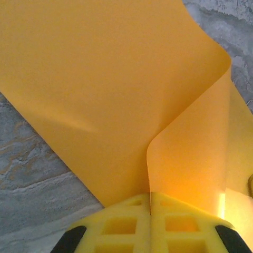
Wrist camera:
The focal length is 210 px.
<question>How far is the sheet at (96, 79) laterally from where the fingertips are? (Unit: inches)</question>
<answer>Compared with the fingertips, the sheet at (96, 79) sits off to the side by 0.9 inches left.</answer>
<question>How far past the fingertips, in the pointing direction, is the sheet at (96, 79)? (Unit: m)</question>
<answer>Counting only the direction the gripper points, the sheet at (96, 79) is ahead of the jaw tips by 0.021 metres.</answer>
